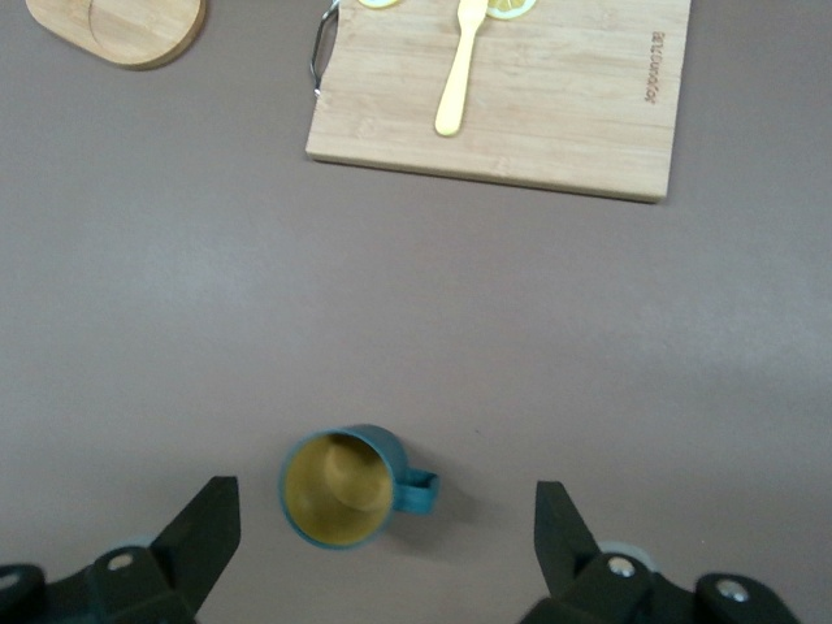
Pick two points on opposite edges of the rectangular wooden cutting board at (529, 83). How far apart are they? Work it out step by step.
True span ≈ 32.4 cm
Endpoints: (330, 59), (676, 102)
Span in the image = √((676 - 330)² + (102 - 59)²) = 349 px
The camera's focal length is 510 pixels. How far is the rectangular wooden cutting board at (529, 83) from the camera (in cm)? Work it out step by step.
Depth = focal length × true span / span in the image = 510 × 32.4 / 349 = 47.3 cm
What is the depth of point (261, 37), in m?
0.52
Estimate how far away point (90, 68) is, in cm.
54.2
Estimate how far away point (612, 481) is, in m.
0.42
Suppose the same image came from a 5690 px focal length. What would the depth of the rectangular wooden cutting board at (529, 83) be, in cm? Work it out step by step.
Depth = focal length × true span / span in the image = 5690 × 32.4 / 349 = 528.2 cm
